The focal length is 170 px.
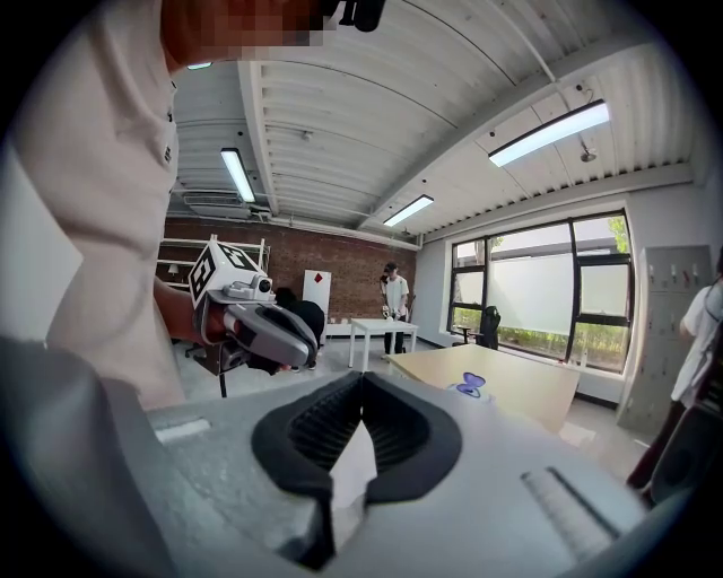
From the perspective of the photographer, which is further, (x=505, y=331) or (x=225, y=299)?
(x=505, y=331)

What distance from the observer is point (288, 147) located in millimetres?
1721

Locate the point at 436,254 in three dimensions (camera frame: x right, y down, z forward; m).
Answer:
(1.954, -0.872, 4.316)

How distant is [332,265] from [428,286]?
2.636 meters

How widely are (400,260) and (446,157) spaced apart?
3389 millimetres

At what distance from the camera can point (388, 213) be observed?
3.592 metres

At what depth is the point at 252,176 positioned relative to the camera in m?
2.246

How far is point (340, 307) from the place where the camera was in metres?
4.203

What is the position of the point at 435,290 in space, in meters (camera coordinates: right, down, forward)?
(1.896, 0.098, 4.297)

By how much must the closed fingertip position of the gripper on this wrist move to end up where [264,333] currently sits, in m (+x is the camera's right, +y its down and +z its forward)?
(-0.090, -0.007, 0.043)

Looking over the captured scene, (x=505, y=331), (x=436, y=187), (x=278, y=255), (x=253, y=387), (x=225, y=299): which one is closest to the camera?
(x=225, y=299)

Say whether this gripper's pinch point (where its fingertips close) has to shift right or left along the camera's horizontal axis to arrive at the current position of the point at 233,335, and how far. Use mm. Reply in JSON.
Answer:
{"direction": "left", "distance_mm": 135}

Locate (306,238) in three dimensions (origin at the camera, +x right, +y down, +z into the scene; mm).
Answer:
(-1363, -1154, 3865)

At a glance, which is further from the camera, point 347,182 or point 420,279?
point 420,279

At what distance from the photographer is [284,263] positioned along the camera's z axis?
3.682m

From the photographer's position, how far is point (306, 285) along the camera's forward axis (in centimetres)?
326.6

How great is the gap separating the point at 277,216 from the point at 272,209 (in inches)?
18.11

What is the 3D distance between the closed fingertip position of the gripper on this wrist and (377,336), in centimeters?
461.5

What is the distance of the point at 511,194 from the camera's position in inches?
81.30

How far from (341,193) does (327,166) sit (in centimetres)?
76.3

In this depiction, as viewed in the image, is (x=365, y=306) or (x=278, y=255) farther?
(x=365, y=306)

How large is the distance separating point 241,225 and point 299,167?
7.349 feet

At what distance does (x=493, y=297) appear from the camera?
3061 millimetres

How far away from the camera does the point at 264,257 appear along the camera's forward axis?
3483mm

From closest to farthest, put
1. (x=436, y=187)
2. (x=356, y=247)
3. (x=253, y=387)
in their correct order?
1. (x=253, y=387)
2. (x=436, y=187)
3. (x=356, y=247)

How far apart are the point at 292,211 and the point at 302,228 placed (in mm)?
566

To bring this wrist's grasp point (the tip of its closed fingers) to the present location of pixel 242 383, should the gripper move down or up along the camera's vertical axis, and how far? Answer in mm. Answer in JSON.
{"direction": "down", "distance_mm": 1135}
